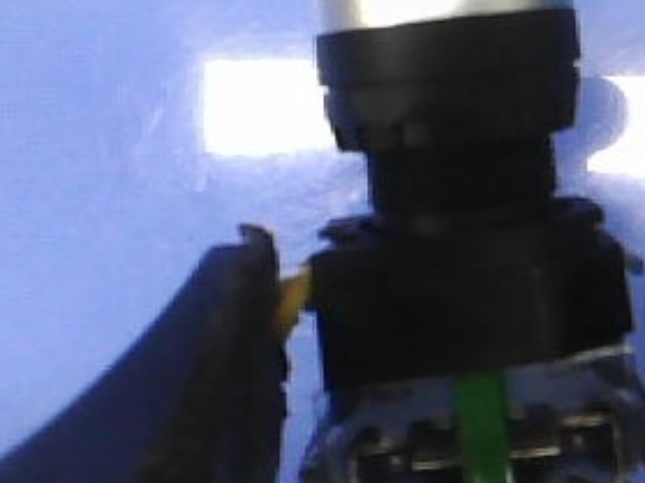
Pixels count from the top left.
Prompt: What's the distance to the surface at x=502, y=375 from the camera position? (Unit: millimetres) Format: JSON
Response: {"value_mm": 116}

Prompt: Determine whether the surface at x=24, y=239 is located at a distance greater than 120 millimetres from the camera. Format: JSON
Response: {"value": true}

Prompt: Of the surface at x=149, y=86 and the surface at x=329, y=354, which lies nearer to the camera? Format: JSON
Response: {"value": "surface at x=329, y=354"}

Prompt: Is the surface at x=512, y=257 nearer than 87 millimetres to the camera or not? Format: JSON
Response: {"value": false}

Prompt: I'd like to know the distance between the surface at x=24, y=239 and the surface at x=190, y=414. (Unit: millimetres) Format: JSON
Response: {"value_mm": 103}

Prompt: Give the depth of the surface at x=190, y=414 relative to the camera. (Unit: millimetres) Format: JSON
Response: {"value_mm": 91}

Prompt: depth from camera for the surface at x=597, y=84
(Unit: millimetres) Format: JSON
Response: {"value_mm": 170}

